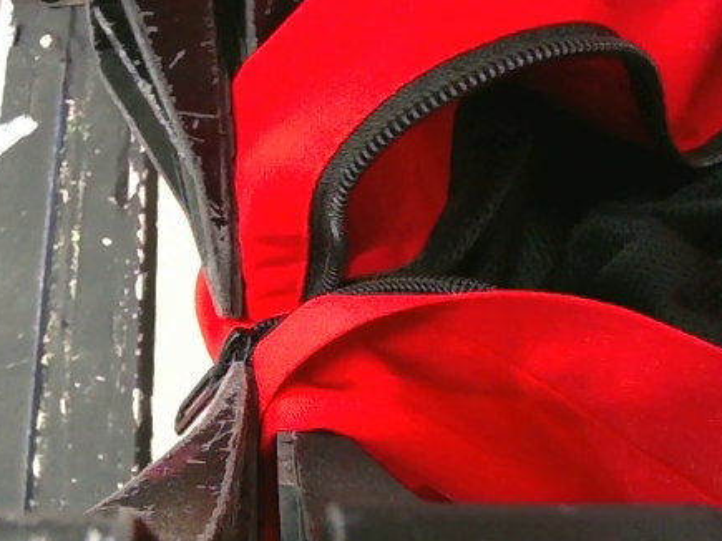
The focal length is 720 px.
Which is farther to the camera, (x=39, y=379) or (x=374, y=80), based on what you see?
(x=39, y=379)

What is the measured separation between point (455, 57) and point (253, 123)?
0.140 ft

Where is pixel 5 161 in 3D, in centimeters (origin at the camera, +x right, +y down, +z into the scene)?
(-22.2, -6.8, 43.0)

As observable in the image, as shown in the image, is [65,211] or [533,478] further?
[65,211]

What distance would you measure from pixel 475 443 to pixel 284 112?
69mm

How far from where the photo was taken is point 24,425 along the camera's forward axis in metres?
0.347

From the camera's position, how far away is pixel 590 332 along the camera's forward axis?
0.116 m

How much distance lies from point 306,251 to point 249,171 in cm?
2.0

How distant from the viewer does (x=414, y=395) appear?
115 mm

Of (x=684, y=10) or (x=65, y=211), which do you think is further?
(x=65, y=211)

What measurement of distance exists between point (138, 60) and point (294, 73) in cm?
4.9

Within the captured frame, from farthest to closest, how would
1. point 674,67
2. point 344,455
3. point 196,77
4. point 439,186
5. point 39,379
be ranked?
point 39,379
point 674,67
point 439,186
point 196,77
point 344,455

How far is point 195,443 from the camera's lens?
0.321 feet

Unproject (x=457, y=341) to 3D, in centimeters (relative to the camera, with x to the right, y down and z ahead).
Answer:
(1.5, 1.1, 11.7)

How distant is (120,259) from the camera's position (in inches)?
14.73

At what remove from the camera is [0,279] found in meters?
0.392

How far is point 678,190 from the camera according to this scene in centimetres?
23.5

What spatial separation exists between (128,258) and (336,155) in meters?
0.273

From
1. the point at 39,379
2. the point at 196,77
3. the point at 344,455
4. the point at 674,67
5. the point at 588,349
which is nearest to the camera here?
the point at 344,455

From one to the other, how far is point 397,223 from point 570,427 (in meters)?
0.061

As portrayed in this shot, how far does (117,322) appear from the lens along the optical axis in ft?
1.175

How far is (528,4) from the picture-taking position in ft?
0.419

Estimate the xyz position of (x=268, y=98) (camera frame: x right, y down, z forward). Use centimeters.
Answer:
(-1.8, -3.3, 13.8)
